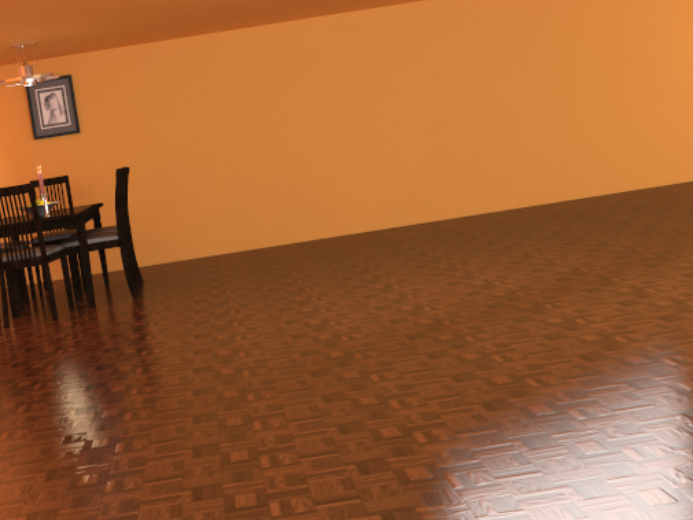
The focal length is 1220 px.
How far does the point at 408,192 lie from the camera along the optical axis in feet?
31.5

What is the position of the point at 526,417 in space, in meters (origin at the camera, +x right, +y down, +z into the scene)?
(0.48, 0.42, 3.40)

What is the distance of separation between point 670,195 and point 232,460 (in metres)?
6.29

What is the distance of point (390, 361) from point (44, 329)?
2.79 metres

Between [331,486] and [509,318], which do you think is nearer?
[331,486]

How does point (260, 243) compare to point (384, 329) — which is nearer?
point (384, 329)

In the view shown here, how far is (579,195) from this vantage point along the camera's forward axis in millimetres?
9773

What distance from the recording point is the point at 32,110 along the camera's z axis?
9.16m

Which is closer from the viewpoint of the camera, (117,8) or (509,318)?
(509,318)

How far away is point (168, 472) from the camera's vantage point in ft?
10.8

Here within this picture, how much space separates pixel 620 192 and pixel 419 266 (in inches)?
132

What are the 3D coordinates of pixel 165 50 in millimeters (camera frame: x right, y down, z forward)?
(-1397, -1625, 9272)

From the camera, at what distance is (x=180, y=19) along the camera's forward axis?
7.96 meters

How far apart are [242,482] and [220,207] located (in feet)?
21.1

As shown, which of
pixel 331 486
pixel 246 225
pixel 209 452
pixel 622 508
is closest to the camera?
pixel 622 508

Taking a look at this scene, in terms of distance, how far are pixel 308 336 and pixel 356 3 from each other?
4275 mm

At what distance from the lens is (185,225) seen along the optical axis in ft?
30.9

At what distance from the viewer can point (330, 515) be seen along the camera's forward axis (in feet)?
9.11

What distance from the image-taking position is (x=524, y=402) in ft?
11.7

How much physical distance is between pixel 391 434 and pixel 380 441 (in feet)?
0.22

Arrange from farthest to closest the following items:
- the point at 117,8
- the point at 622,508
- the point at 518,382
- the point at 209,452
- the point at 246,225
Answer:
the point at 246,225, the point at 117,8, the point at 518,382, the point at 209,452, the point at 622,508

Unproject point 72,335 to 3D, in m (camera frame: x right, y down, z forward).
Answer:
(-1.41, 0.39, 6.18)

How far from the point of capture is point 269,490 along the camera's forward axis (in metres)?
3.02
